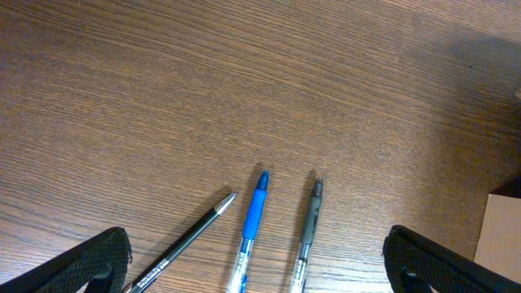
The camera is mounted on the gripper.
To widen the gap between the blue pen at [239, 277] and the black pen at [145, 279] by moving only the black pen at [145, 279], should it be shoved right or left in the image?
Left.

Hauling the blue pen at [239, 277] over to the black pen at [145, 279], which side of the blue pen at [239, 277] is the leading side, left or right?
Left.

